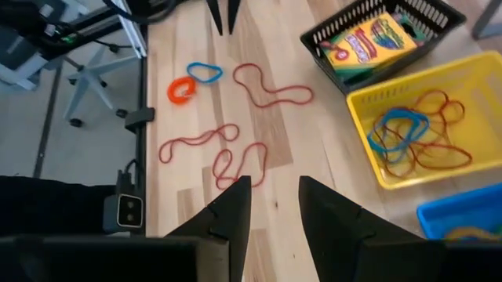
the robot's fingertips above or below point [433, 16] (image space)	Below.
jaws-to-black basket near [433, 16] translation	Right by 21.1 cm, up by 9.1 cm, forward by 24.8 cm.
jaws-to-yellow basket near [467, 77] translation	Right by 23.2 cm, up by 2.3 cm, forward by 19.6 cm.
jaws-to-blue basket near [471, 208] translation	Right by 21.4 cm, down by 9.9 cm, forward by 12.3 cm.
